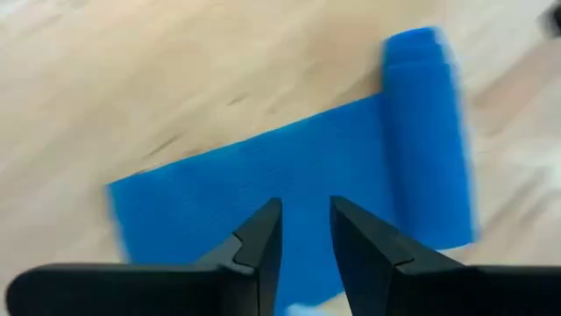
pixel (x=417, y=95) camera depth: 6.3 inches
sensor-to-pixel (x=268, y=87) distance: 6.0 inches
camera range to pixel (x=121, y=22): 5.1 inches
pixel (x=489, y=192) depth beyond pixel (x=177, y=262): 2.3 inches
